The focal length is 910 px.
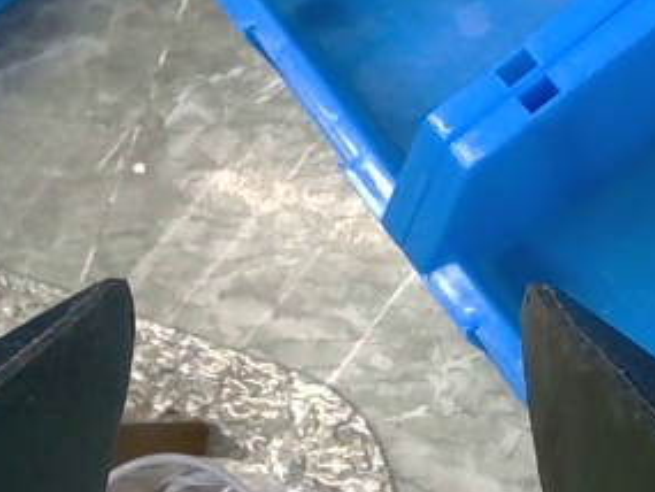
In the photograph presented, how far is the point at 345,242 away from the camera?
1.298 feet

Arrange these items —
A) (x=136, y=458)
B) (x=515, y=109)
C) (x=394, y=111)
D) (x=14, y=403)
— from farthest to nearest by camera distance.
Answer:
(x=394, y=111) > (x=136, y=458) > (x=515, y=109) > (x=14, y=403)

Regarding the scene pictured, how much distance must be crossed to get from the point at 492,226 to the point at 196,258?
152mm

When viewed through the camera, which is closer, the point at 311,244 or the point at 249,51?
the point at 311,244

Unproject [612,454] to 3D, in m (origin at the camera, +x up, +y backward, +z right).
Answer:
(-0.022, -0.095, 0.030)

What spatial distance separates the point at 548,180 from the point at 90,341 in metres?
0.221

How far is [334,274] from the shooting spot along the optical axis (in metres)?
0.395

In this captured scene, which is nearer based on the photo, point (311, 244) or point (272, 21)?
point (272, 21)

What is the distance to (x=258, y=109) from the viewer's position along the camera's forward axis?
42.1 cm

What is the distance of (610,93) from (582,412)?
0.193 meters

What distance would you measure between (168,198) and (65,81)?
0.091m

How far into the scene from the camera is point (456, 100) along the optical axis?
0.271 metres

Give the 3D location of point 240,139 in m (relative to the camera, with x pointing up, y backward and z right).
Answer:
(0.050, -0.421, -0.040)

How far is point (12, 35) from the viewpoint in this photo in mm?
476

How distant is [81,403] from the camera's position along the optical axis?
0.408 ft

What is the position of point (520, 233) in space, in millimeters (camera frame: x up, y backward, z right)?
(5, -351, 75)

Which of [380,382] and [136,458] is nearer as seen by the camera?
[136,458]

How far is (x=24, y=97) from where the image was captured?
466 mm

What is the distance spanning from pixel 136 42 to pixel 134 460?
215mm

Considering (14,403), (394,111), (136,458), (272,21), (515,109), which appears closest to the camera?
(14,403)

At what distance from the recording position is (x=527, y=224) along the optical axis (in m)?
0.348

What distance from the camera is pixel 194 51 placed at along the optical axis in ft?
1.436

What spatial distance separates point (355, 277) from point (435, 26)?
0.381ft
